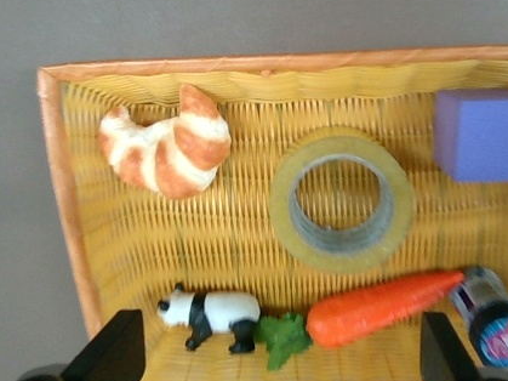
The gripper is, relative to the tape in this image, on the left.
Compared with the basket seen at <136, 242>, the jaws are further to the right in the image.
